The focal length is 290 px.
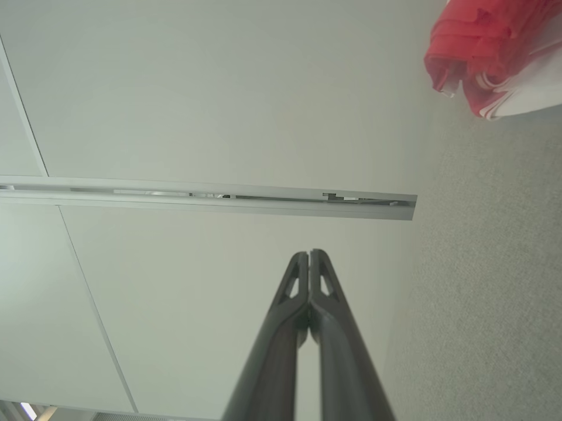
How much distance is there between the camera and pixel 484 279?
0.745 feet

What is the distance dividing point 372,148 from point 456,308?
1.274 feet

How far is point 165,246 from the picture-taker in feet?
2.471

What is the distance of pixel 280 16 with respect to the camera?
1.660 feet

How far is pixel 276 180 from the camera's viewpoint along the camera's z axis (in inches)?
25.22

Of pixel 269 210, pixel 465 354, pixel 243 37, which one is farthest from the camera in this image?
pixel 269 210

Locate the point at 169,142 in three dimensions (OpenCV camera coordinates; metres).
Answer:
(-0.236, -0.146, 0.636)

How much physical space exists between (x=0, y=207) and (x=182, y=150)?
20.32 inches

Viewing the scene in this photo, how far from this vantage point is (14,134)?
2.185 ft

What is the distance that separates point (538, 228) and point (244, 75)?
527mm

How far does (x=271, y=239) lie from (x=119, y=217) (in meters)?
0.373

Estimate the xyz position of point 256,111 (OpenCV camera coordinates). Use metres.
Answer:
(-0.049, -0.198, 0.584)

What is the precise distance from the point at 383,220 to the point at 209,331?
23.31 inches

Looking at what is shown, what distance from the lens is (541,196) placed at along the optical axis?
0.566 feet

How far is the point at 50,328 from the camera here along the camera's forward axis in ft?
3.033

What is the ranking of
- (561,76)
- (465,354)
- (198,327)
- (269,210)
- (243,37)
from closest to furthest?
1. (561,76)
2. (465,354)
3. (243,37)
4. (269,210)
5. (198,327)

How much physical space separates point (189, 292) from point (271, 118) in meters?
0.520

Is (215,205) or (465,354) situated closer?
(465,354)

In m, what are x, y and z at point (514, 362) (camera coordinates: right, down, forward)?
(0.164, 0.108, 0.186)

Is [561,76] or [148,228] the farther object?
[148,228]

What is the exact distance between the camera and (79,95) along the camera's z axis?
61.2cm

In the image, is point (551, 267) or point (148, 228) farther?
point (148, 228)

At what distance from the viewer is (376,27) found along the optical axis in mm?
493
